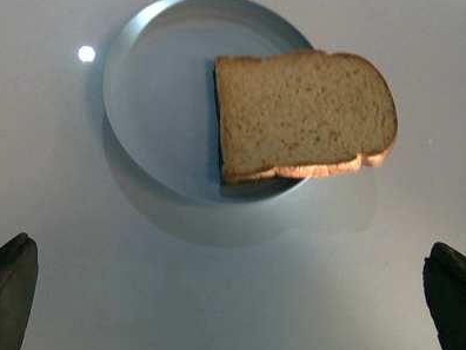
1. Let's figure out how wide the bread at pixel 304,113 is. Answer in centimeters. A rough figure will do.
Something like 14 cm.
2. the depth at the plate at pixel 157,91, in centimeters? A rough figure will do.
The depth is 40 cm.
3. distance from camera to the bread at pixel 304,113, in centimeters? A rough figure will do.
Looks like 38 cm.
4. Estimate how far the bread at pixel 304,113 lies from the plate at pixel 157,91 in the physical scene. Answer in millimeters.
About 123 mm apart.
